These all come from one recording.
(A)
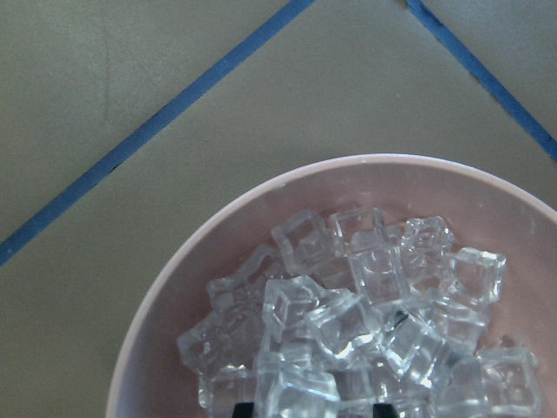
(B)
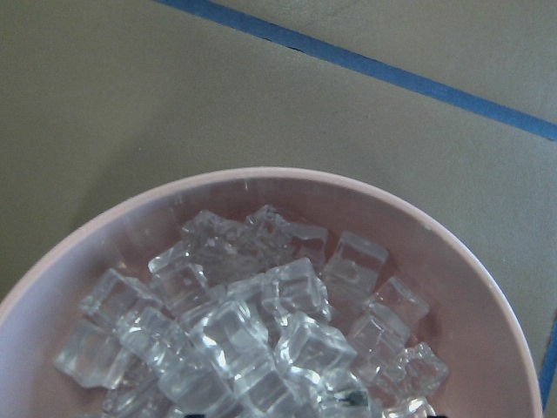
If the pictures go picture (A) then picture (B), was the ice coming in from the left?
No
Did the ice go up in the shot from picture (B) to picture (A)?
Yes
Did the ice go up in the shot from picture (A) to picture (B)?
No
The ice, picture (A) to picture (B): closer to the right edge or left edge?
Left edge
